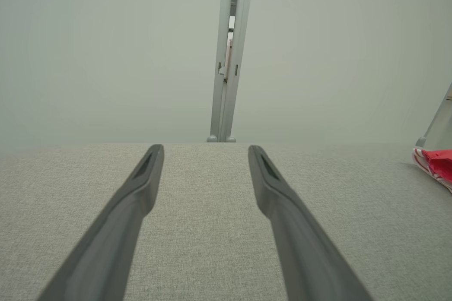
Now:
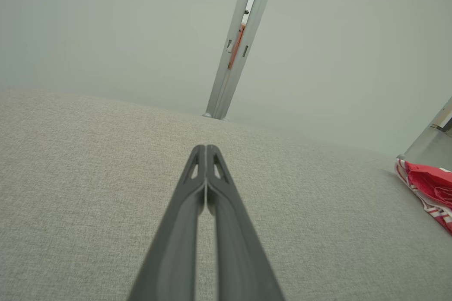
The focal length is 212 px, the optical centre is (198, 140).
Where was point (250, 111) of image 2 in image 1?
[254, 125]
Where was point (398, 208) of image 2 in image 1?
[424, 203]
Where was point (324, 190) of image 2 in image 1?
[340, 199]
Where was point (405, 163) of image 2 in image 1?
[423, 151]
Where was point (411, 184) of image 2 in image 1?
[433, 173]
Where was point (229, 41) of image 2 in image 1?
[219, 63]
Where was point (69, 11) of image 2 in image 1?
[66, 67]
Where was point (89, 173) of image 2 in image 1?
hidden
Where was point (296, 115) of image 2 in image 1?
[301, 119]
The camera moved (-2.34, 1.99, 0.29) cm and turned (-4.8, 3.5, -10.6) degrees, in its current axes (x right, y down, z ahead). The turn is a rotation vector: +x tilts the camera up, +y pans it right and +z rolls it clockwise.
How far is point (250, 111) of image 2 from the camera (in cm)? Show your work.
In image 1: (254, 125)
Lens distortion: small
With the camera's turn undone = (254, 125) rotated by (4.8, -3.5, 10.6) degrees = (244, 117)
Disparity in x = 244 − 250 = -6 px, too small to triangulate
Depth ≈ 80.1 cm
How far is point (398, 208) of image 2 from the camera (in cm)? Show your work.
In image 1: (424, 203)
Lens distortion: too large to triangulate
Depth ≈ 34.7 cm
